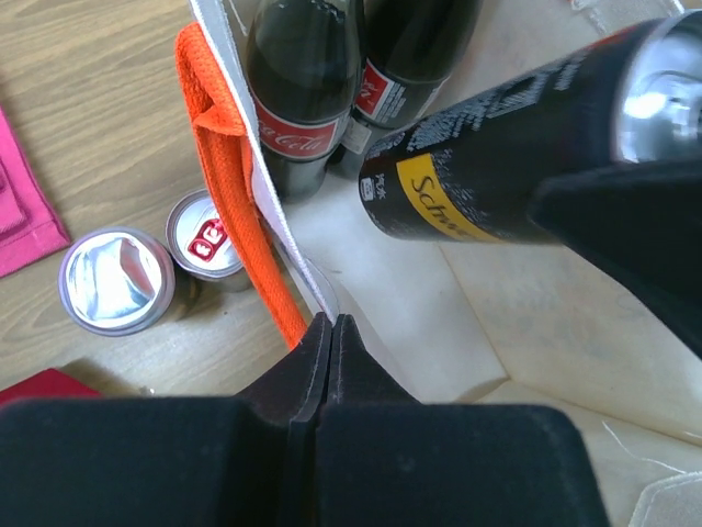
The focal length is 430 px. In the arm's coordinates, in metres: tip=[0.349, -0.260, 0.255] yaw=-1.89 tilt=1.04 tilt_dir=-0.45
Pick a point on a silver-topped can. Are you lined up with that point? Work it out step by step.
Silver-topped can: at (201, 246)
Where the gripper would land, going straight down: (291, 330)
Gap right in the picture ~ -0.059 m
Gap up in the picture ~ 0.046 m
Picture right, in the arm's axes = (cos(yaw), sin(yaw)) = (cos(-1.89), sin(-1.89)) = (-0.314, -0.949)
Picture up, in the arm's axes = (-sin(yaw), cos(yaw)) = (0.949, -0.314)
Move = gap right * picture right + gap up * picture up = -0.059 * (-0.314, -0.949) + 0.046 * (0.949, -0.314) = (0.062, 0.042) m
New position = tip + move = (0.349, -0.260) + (0.062, 0.042) = (0.411, -0.218) m
Distance to move = sqrt(0.062**2 + 0.042**2) = 0.075 m
Lined up (within 0.02 m)? 0.075 >= 0.02, so no
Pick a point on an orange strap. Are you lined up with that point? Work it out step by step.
Orange strap: at (213, 112)
Where the gripper would land, going straight down: (291, 330)
Gap right in the picture ~ -0.042 m
Gap up in the picture ~ 0.065 m
Picture right, in the arm's axes = (cos(yaw), sin(yaw)) = (cos(-1.89), sin(-1.89)) = (-0.314, -0.949)
Picture up, in the arm's axes = (-sin(yaw), cos(yaw)) = (0.949, -0.314)
Move = gap right * picture right + gap up * picture up = -0.042 * (-0.314, -0.949) + 0.065 * (0.949, -0.314) = (0.075, 0.019) m
New position = tip + move = (0.349, -0.260) + (0.075, 0.019) = (0.424, -0.241) m
Distance to move = sqrt(0.075**2 + 0.019**2) = 0.077 m
Lined up (within 0.02 m)? 0.077 >= 0.02, so no
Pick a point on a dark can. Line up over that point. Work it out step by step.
Dark can: at (456, 176)
Where the gripper would land, going straight down: (291, 330)
Gap right in the picture ~ 0.036 m
Gap up in the picture ~ 0.047 m
Picture right, in the arm's axes = (cos(yaw), sin(yaw)) = (cos(-1.89), sin(-1.89)) = (-0.314, -0.949)
Picture up, in the arm's axes = (-sin(yaw), cos(yaw)) = (0.949, -0.314)
Move = gap right * picture right + gap up * picture up = 0.036 * (-0.314, -0.949) + 0.047 * (0.949, -0.314) = (0.033, -0.049) m
New position = tip + move = (0.349, -0.260) + (0.033, -0.049) = (0.382, -0.309) m
Distance to move = sqrt(0.033**2 + (-0.049)**2) = 0.059 m
Lined up already (within 0.02 m)? 0.059 >= 0.02, so no
